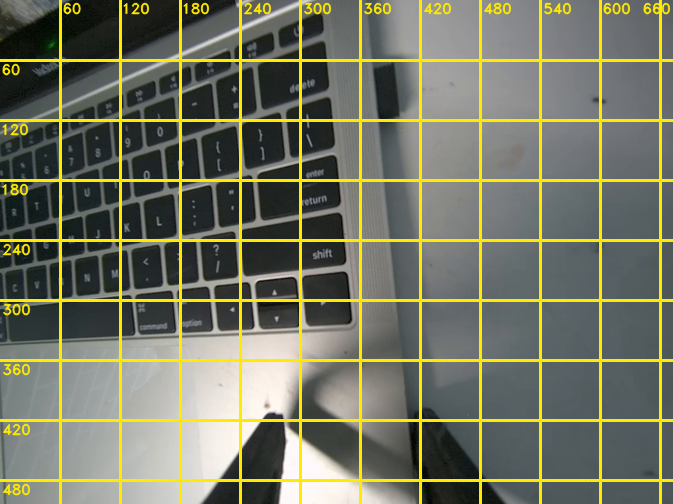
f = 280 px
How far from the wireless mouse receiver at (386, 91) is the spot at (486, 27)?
3.7 cm
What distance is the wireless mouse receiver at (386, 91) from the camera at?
9.5 cm
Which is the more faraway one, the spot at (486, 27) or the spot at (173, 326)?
the spot at (173, 326)
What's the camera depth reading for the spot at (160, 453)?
12.2 cm
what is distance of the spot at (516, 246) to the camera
8.7 cm
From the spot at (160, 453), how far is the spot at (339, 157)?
13.8 cm
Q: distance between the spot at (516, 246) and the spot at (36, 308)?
21.8 cm
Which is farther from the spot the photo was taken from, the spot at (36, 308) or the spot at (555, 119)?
the spot at (36, 308)
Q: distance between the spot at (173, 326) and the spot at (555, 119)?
15.3 cm
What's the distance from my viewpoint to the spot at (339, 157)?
9.6 cm
